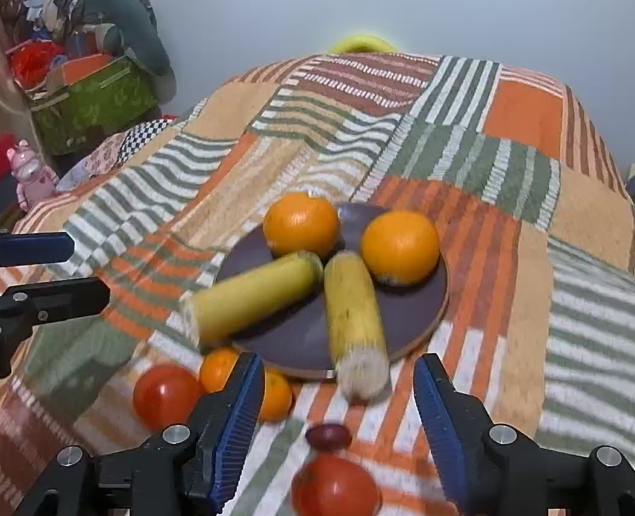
Question: Depth to the spot at (347, 174), please.
[a] 7.6 cm
[b] 23.4 cm
[c] 41.2 cm
[d] 13.3 cm
Answer: c

Question: how far apart the spot at (177, 379) and the spot at (132, 136)
[a] 91.3 cm
[b] 334.4 cm
[c] 174.7 cm
Answer: a

Question: How far do you reckon the spot at (92, 194) is from the spot at (325, 84)?
[a] 36.2 cm
[b] 20.9 cm
[c] 12.0 cm
[d] 62.8 cm
Answer: a

Question: Is the spot at (132, 136) less than 40 cm out from the lens?
[a] No
[b] Yes
Answer: a

Question: I want to know how far the spot at (120, 344) is from the camera.
[a] 29.0 cm
[b] 55.9 cm
[c] 108.0 cm
[d] 15.0 cm
Answer: a

Question: How much is the distance from the spot at (120, 344) to the spot at (347, 174)?
[a] 46.0 cm
[b] 29.4 cm
Answer: b

Question: So how far away from us is the spot at (42, 235) in this picture?
[a] 11.3 cm
[b] 17.5 cm
Answer: b

